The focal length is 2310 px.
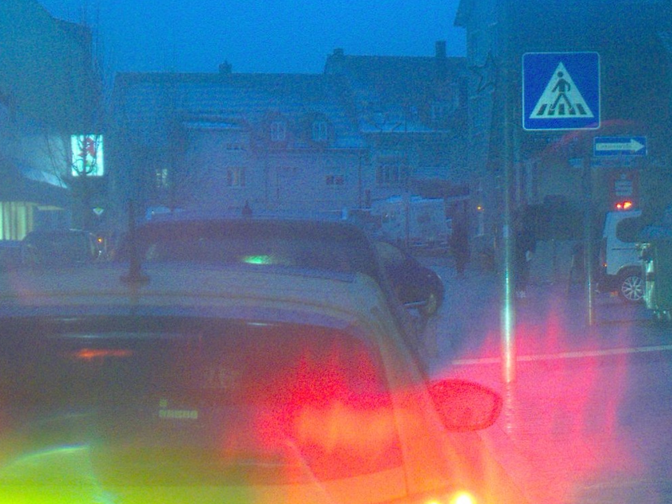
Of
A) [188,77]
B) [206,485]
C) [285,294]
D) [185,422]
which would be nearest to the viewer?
[206,485]

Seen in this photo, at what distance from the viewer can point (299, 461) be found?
4379mm

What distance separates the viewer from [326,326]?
4.93 m

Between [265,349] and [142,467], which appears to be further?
[265,349]

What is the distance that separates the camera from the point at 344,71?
73.1ft

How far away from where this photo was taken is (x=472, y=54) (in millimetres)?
22396

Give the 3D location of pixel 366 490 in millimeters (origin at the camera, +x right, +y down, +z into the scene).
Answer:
(58, 448, 4378)

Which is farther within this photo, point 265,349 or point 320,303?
point 320,303

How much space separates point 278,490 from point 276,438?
13 cm

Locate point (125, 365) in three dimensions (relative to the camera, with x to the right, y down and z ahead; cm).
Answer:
(-43, 23, 469)

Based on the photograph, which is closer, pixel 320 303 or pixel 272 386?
pixel 272 386

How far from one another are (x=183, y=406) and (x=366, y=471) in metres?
0.47

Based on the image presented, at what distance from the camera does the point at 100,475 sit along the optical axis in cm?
435

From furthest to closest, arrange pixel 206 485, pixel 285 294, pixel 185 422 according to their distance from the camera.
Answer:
pixel 285 294 > pixel 185 422 > pixel 206 485

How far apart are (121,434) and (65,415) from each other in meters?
0.12

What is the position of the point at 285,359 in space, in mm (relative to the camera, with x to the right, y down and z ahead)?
(-105, 221, 4784)

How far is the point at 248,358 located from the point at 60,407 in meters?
0.40

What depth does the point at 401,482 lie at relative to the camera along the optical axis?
4.40m

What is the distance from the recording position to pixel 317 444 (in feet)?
14.5

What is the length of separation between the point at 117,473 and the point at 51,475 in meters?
0.13

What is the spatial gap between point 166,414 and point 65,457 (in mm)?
346

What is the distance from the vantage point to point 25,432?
14.6ft

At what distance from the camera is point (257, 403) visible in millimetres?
4470
